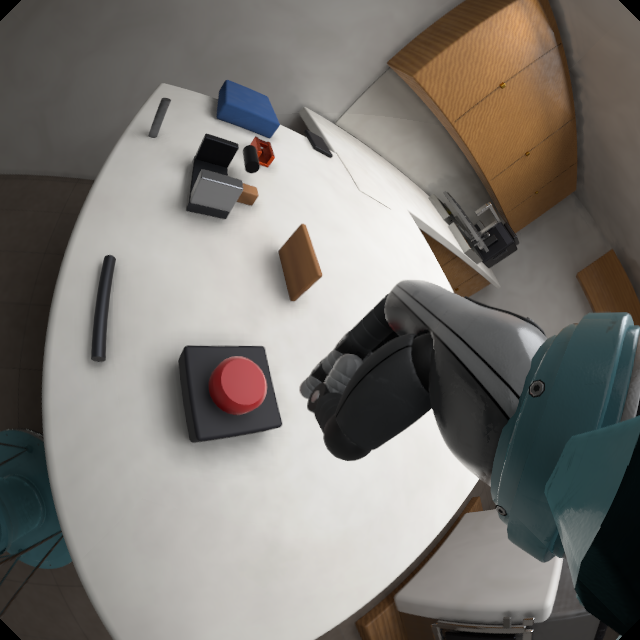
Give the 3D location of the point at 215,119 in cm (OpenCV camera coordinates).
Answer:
(-28.2, -54.1, 52.8)

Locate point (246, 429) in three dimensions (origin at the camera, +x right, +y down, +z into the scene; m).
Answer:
(-0.068, 0.101, 0.224)

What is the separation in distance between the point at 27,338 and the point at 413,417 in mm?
1387

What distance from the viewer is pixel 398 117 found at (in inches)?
53.53

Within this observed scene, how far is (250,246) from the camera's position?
395 mm

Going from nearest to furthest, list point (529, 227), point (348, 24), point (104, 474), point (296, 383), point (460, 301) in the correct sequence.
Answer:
point (460, 301) → point (104, 474) → point (296, 383) → point (348, 24) → point (529, 227)

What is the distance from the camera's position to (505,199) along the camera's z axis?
6.285ft

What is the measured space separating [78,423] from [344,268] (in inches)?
19.95

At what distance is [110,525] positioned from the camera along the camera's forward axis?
0.414 feet

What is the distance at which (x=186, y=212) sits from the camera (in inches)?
13.47

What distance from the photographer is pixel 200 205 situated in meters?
0.34

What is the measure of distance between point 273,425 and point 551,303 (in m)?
3.86

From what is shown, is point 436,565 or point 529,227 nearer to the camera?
point 436,565

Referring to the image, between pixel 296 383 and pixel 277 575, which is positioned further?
pixel 296 383

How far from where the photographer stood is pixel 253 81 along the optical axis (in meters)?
0.98

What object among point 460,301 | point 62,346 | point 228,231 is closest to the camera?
point 460,301

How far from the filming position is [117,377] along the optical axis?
19.9cm

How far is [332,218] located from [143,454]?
60.2cm

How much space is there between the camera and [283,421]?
294 millimetres

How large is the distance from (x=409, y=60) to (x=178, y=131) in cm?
131.2

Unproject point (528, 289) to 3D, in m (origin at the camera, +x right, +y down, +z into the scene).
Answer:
(2.836, -0.415, 2.791)

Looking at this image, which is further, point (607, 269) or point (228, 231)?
point (607, 269)

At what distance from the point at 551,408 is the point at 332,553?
33.8cm
